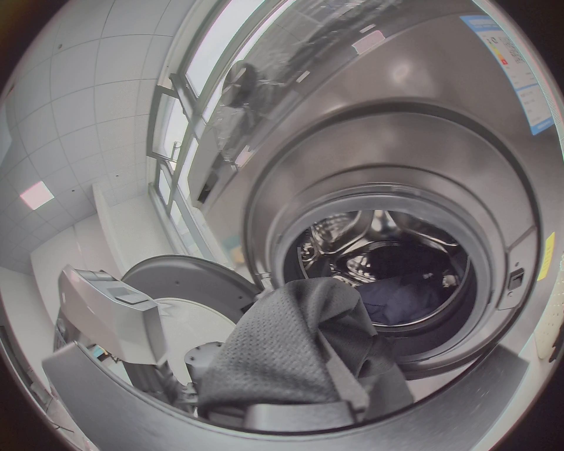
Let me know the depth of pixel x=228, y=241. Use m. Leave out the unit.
0.314
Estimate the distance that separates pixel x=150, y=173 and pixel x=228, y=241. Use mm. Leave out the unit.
3984
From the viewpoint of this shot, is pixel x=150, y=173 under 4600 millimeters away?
Yes.
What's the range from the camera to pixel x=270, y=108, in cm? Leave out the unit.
13.3
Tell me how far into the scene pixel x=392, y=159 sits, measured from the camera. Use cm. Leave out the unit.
10.2
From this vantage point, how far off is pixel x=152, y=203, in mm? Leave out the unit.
3038
